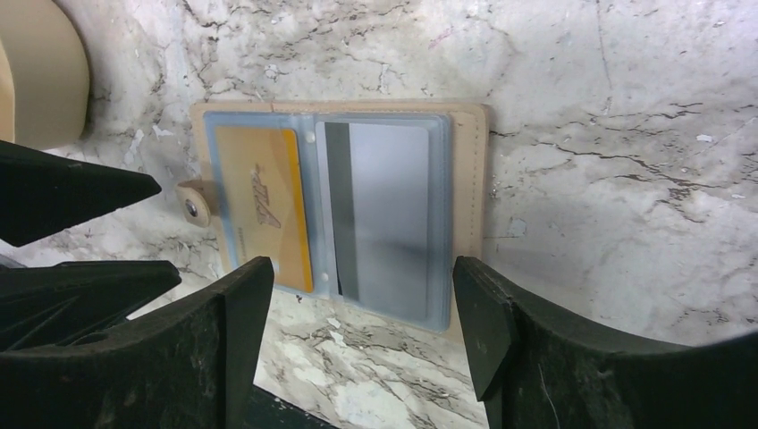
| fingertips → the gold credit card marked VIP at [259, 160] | 8.1 cm. |
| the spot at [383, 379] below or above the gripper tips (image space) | Below. |
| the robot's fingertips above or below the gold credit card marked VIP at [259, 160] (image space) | Below. |
